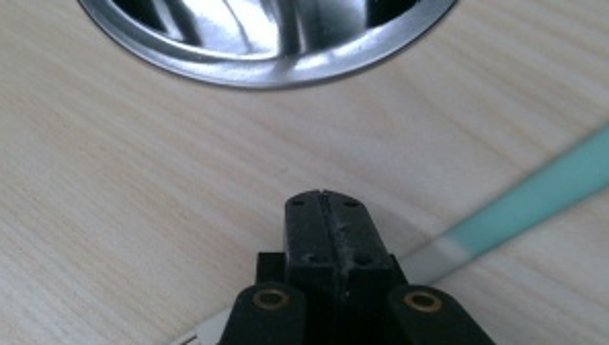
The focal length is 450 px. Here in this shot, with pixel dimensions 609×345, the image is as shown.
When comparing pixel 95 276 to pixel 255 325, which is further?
pixel 95 276

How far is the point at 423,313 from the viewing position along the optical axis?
0.066 m

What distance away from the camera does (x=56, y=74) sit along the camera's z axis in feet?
0.450

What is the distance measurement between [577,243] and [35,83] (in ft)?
0.539

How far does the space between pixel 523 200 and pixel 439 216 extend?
0.076 feet

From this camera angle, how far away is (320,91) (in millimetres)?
136

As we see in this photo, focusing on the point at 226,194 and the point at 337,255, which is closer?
the point at 337,255

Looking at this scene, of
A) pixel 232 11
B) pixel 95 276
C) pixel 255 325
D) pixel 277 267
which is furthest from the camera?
pixel 232 11

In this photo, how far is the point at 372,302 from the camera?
0.240 ft

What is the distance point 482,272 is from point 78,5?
148mm

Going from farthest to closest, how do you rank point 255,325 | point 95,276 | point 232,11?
point 232,11 → point 95,276 → point 255,325

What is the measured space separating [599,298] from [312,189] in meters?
0.078

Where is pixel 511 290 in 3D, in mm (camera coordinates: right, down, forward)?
(53, 31, 117)

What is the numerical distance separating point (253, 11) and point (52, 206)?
3.29 inches

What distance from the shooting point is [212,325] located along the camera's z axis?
114 mm

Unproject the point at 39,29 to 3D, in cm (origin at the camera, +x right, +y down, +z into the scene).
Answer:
(-8.7, -4.7, 14.2)

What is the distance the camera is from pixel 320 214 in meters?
0.090

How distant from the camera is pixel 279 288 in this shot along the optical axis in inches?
2.80

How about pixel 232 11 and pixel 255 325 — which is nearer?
pixel 255 325

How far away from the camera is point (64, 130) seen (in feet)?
0.431

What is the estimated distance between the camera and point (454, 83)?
0.445 ft

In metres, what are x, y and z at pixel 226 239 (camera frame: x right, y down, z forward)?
(-0.022, 0.018, 0.122)
